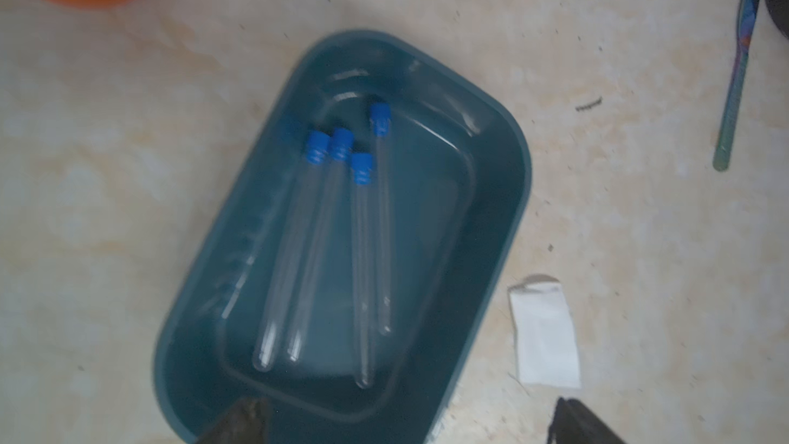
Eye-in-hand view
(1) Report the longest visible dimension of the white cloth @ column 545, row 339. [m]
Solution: 0.082 metres
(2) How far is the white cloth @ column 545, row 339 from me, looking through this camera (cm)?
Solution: 30.3 centimetres
